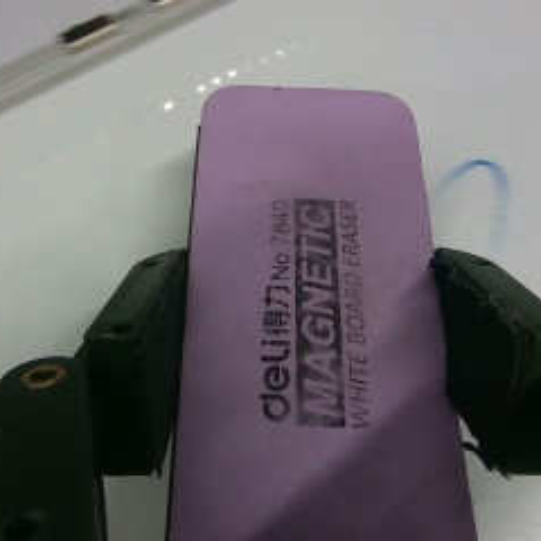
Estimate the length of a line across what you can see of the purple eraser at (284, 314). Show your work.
Actual span ~ 4.4 cm
Edge pixels: (188, 314), (438, 314)
Apparent span = 438 - 188 = 250 px
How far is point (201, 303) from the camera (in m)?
0.085
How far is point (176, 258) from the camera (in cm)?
8.9
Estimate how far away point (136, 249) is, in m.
0.134
